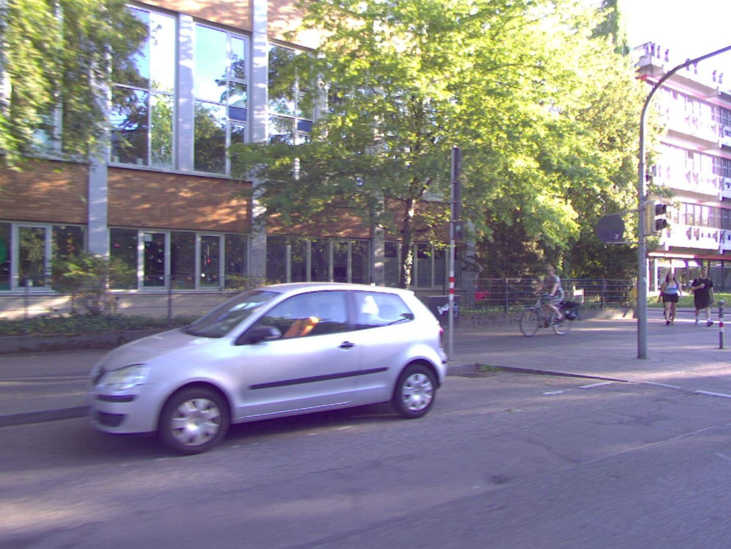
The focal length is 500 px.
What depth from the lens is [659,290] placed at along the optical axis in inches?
689

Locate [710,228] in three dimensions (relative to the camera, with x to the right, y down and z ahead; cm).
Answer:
(2815, -365, 4304)

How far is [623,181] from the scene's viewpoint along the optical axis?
1823cm

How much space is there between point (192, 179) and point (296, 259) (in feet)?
22.1

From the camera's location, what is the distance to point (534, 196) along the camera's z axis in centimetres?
1386

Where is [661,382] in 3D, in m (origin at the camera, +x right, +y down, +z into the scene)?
(4.28, 1.50, 7.62)

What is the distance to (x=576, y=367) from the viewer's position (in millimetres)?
8615

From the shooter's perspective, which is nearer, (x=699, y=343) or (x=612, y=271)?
(x=699, y=343)

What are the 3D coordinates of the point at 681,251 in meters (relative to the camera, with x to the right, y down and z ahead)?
(25.15, -1.76, 41.85)

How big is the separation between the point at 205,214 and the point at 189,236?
3678 millimetres

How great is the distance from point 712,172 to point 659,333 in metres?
37.6

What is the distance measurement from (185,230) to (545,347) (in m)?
11.0

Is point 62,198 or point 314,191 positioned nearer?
point 314,191

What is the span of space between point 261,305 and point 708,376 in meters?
7.27

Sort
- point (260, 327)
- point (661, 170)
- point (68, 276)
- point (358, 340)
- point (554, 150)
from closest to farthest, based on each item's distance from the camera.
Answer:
1. point (260, 327)
2. point (358, 340)
3. point (68, 276)
4. point (554, 150)
5. point (661, 170)

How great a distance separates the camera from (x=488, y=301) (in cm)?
1818

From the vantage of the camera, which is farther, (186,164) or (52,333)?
(186,164)

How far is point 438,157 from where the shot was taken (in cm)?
1023

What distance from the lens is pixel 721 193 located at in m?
44.2

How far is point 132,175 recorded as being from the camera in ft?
44.4

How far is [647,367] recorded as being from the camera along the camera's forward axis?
29.0 ft

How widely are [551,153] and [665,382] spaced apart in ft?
17.0

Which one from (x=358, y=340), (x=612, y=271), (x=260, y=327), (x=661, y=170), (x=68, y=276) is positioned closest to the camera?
(x=260, y=327)
